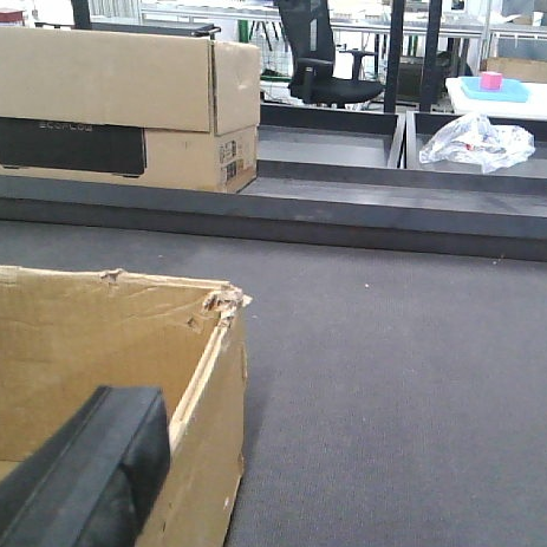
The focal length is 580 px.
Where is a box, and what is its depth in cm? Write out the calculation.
Pixel: (131, 109)
Opposite edges: (111, 182), (121, 33)
Size in the image = sqrt((121 - 111)^2 + (182 - 33)^2) = 149 px
Real size: about 22.3 cm
Depth = focal length * real size / size in the image = 580 * 22.3 / 149 = 86.8 cm
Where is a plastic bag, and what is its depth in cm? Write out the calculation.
Pixel: (467, 141)
Opposite edges: (435, 135), (533, 152)
Size in the image = sqrt((533 - 435)^2 + (152 - 135)^2) = 99 px
Real size: about 27.8 cm
Depth = focal length * real size / size in the image = 580 * 27.8 / 99 = 162.9 cm
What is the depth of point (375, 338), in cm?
71.0
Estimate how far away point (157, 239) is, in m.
0.917
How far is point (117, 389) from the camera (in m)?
0.103
